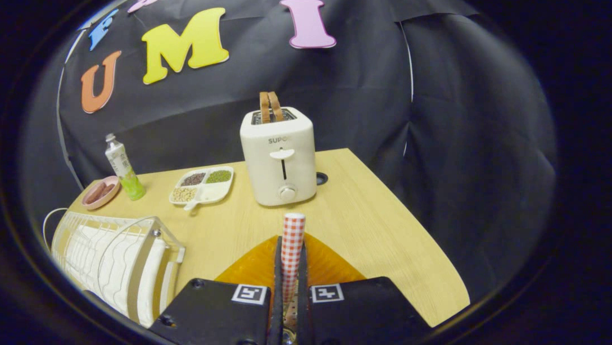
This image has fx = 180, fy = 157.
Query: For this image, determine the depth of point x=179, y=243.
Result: About 8.6 inches from the camera.
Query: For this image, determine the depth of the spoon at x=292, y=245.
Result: About 4.0 inches from the camera.
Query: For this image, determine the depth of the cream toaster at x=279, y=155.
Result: About 10.7 inches from the camera.
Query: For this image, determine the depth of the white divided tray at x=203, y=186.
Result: About 15.4 inches from the camera.
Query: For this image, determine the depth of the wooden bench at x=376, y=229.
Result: About 10.8 inches from the camera.
